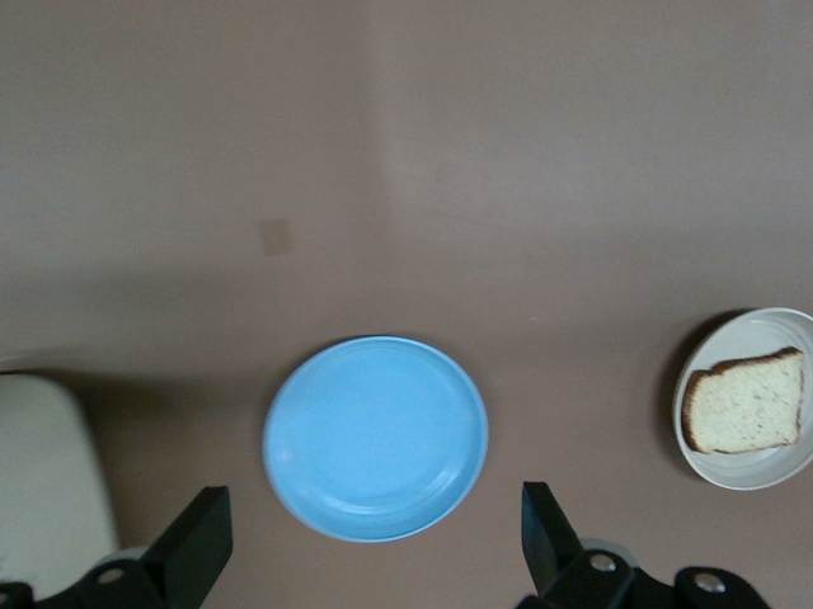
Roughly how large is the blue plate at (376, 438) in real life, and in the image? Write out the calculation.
Real span: about 20.1 cm
Edge pixels: (264, 438), (487, 438)
Span in pixels = 487 - 264 = 223 px
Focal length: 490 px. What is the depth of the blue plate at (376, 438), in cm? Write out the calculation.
Depth = focal length * real span / span in pixels = 490 * 20.1 / 223 = 44.2 cm
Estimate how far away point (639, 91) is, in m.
0.449
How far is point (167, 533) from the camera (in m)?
0.120
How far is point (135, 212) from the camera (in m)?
0.398
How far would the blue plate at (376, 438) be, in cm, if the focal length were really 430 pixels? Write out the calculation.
Depth = focal length * real span / span in pixels = 430 * 20.1 / 223 = 38.8 cm
